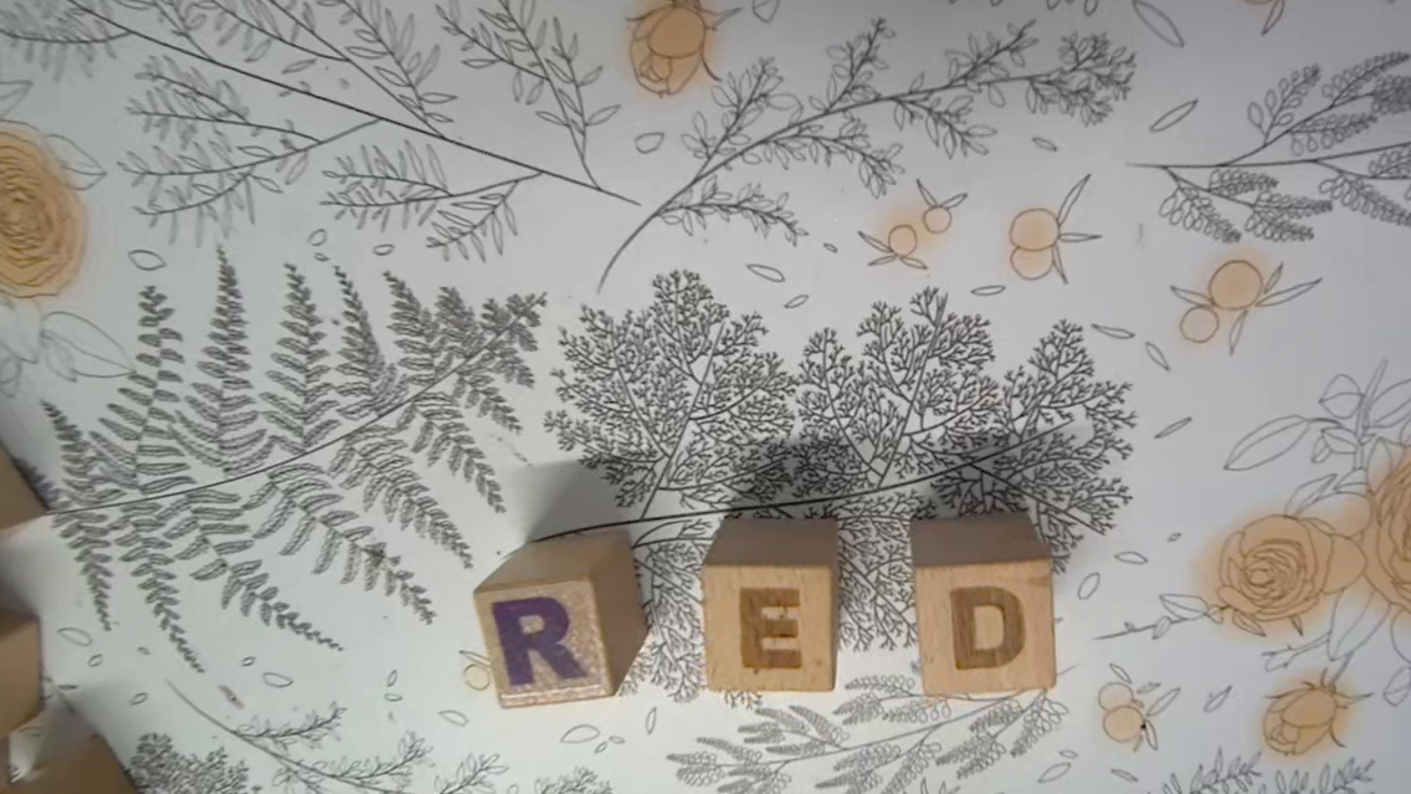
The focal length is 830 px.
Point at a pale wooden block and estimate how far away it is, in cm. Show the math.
Pixel: (771, 561)
Edges: (704, 603), (835, 606)
Span in pixels = sqrt((835 - 704)^2 + (606 - 603)^2) = 131 px
Physical span: about 2.9 cm
Depth = focal length * physical span / span in pixels = 830 * 2.9 / 131 = 18.4 cm
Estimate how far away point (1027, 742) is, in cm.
22.0
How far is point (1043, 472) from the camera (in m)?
0.204
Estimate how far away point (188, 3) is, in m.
0.195
